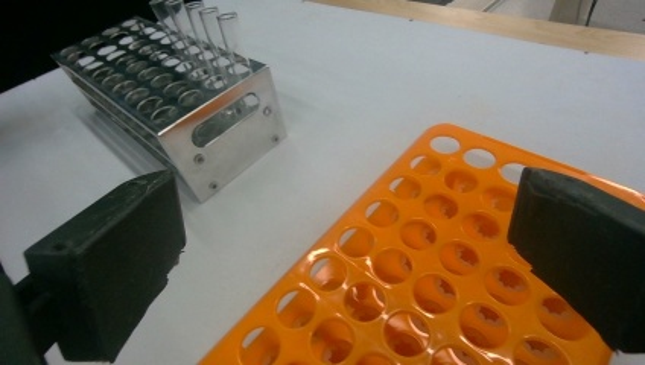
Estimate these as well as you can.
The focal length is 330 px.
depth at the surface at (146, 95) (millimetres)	256
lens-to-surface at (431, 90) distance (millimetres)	330
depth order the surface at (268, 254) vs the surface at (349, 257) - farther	surface at (268, 254)
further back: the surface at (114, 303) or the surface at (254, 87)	surface at (254, 87)
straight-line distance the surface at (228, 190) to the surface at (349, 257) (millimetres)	148
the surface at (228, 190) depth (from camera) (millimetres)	278
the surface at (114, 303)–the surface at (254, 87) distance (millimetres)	222
